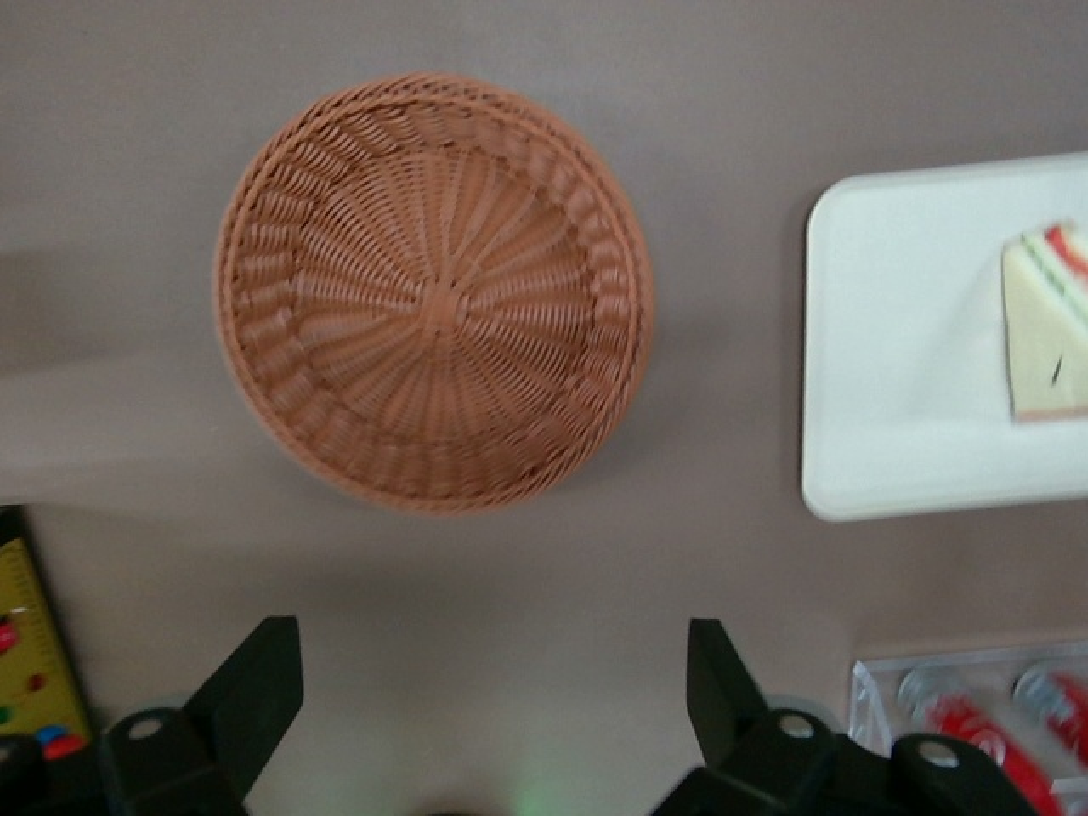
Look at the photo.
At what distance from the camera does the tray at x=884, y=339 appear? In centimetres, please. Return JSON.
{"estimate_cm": 50.5}
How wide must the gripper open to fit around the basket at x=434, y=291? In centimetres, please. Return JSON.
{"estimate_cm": 28.9}
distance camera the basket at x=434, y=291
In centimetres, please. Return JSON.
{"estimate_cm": 48.1}
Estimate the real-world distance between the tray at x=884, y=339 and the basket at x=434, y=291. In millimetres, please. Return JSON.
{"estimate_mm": 344}
